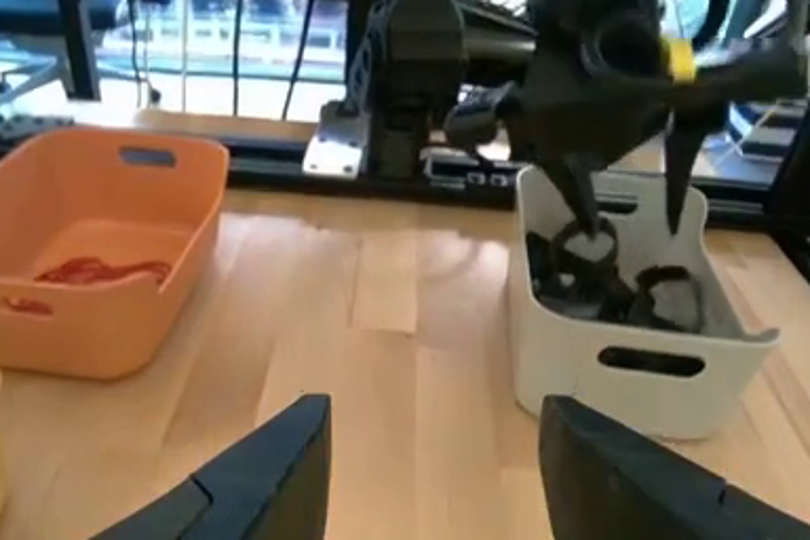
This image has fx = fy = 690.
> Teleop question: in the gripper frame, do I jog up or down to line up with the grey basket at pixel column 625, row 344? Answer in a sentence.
In the gripper frame, the vertical direction toward the grey basket at pixel column 625, row 344 is down.
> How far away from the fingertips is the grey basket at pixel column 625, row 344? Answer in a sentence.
The separation between the fingertips and the grey basket at pixel column 625, row 344 measures 28.0 centimetres.
